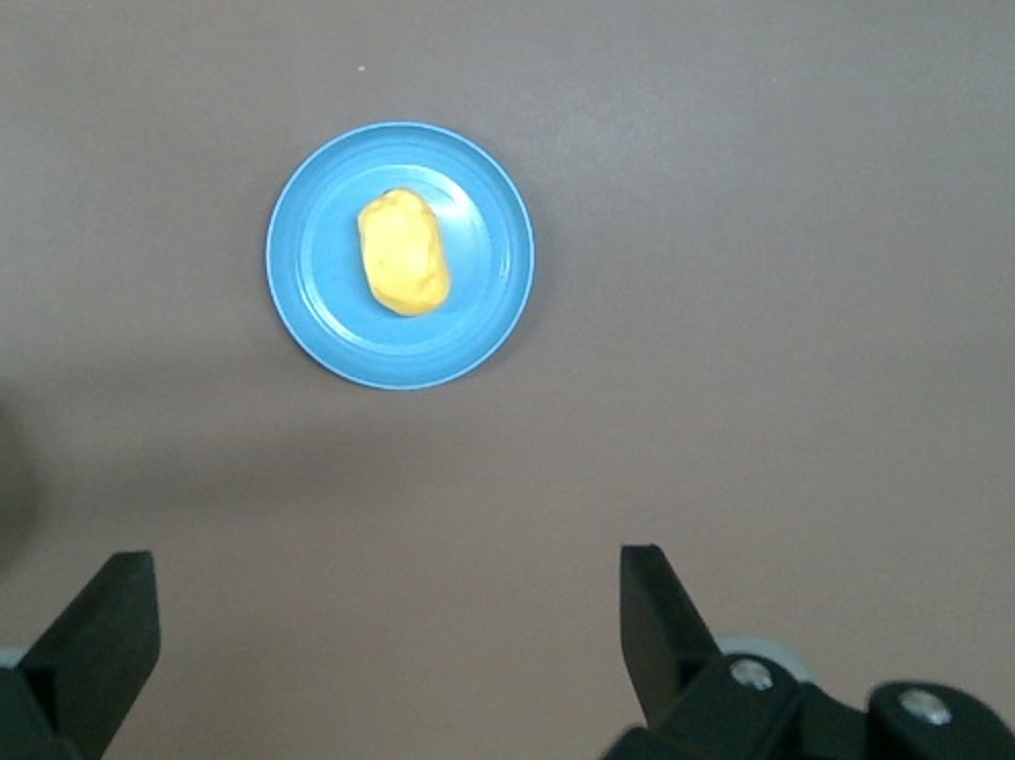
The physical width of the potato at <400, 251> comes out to 0.06 metres.
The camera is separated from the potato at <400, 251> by 0.56 metres.
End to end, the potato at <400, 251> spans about 0.09 metres.
